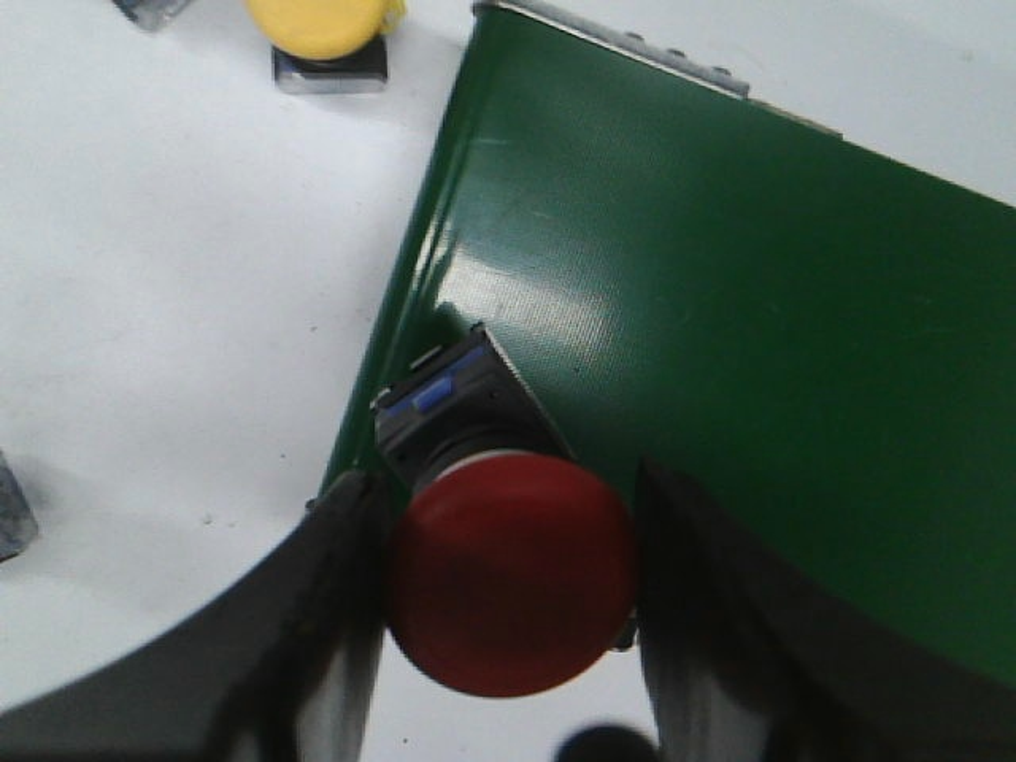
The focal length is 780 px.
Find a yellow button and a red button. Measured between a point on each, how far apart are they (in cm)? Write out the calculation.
Yellow button: at (319, 30), depth ~ 20.3 cm
Red button: at (513, 572), depth ~ 11.2 cm
Gap across the image ~ 12.5 cm
Depth gap = 20.3 - 11.2 = 9.1 cm
Distance = sqrt(gap across the image**2 + depth gap**2) = sqrt(12.5**2 + 9.1**2) = 15.5 cm
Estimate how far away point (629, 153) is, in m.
0.221
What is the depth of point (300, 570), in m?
0.089
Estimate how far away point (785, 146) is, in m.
0.228
